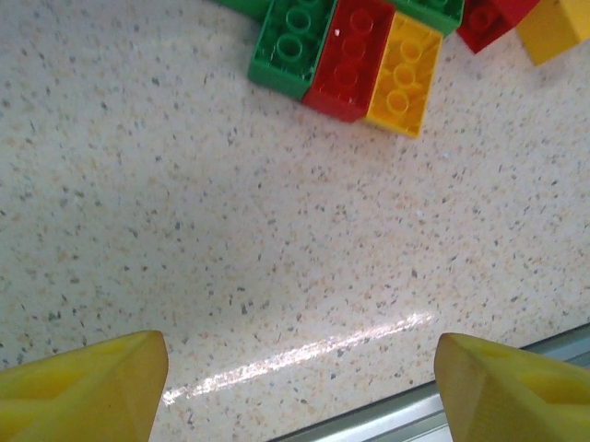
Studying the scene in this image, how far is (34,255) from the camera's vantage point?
0.162 metres

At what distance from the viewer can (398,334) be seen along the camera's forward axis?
20.3cm

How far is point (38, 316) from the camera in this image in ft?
0.525

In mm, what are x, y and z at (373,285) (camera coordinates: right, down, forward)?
(44, 37, 202)

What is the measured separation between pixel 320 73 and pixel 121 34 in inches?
4.01

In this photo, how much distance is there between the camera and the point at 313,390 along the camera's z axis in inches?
7.42

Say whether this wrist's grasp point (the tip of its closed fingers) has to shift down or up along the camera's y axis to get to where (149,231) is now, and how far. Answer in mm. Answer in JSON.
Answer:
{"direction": "up", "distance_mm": 29}

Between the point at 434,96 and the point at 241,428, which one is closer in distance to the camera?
the point at 241,428

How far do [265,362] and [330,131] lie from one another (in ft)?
0.425

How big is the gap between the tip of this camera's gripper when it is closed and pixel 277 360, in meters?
0.100

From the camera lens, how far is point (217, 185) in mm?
184

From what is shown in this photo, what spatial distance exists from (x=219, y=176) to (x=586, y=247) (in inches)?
9.78

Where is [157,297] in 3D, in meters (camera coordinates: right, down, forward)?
(-0.067, 0.038, 0.173)

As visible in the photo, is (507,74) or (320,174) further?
(507,74)

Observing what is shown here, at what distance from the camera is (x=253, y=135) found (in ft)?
0.627

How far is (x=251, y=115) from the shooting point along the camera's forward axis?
7.54 inches

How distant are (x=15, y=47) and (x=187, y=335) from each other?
0.519 ft

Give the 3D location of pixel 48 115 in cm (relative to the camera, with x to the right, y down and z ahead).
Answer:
(-11.6, -4.9, 16.7)

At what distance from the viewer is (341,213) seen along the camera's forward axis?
20.0 centimetres

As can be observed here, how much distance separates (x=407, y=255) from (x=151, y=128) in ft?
0.508

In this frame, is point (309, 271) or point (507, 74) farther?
point (507, 74)

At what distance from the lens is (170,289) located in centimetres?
17.5

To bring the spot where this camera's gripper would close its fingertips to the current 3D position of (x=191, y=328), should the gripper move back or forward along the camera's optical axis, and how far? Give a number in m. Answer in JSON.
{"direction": "forward", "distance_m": 0.083}

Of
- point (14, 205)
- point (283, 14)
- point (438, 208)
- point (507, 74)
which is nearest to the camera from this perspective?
point (14, 205)

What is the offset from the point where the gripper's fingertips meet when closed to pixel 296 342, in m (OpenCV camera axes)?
(-0.001, 0.030, 0.095)

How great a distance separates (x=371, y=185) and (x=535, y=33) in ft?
0.505

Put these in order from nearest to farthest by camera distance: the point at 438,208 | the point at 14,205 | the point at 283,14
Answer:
1. the point at 14,205
2. the point at 283,14
3. the point at 438,208
